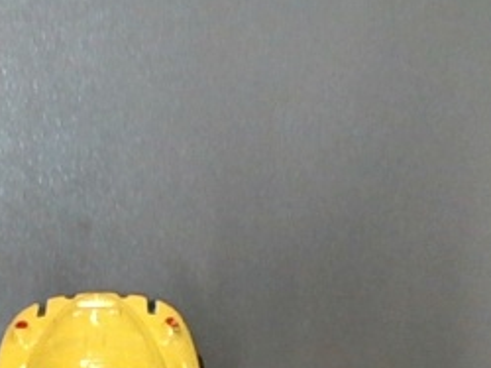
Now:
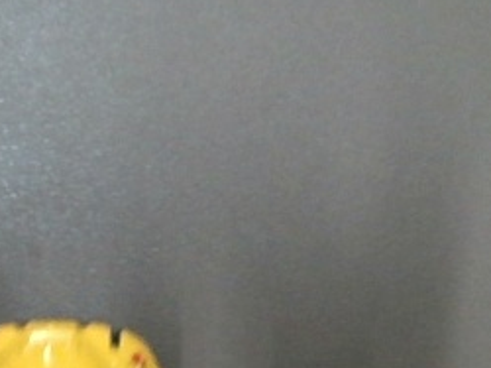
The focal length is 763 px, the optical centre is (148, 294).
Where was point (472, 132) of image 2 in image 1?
[470, 118]
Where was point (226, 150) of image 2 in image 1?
[250, 136]
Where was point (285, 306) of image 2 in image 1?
[303, 273]
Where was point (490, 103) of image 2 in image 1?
[486, 92]
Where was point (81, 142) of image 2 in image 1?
[124, 131]
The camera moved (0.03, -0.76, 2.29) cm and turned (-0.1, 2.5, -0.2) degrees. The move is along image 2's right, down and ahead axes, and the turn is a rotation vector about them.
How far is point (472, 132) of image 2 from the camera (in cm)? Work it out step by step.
Same point in image 1: (470, 118)
Lens distortion: small
With the camera's turn undone = (470, 118) rotated by (0.1, -2.5, 0.2) degrees = (432, 121)
Shift in x = 432 - 472 = -40 px
Pixels from centre = 432 - 148 = 284 px
Depth = (focal length · move right - pixels from centre · move ahead) / shift = (763 · 0.03 - 284 · 2.29) / (-40) = (22.89 - 650.36) / (-40) = -627.47 / (-40) = 15.7 cm
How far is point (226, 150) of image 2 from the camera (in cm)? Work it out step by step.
Same point in image 1: (250, 136)
Lens distortion: small
With the camera's turn undone = (250, 136) rotated by (0.1, -2.5, 0.2) degrees = (217, 136)
Shift in y = 136 - 150 = -14 px
Pixels from centre = 136 - 294 = -158 px
Depth = (focal length · move down - pixels from centre · move ahead) / shift = (763 · (-0.76) - (-158) · 2.29) / (-14) = (-579.88 - (-361.82)) / (-14) = -218.06 / (-14) = 15.6 cm
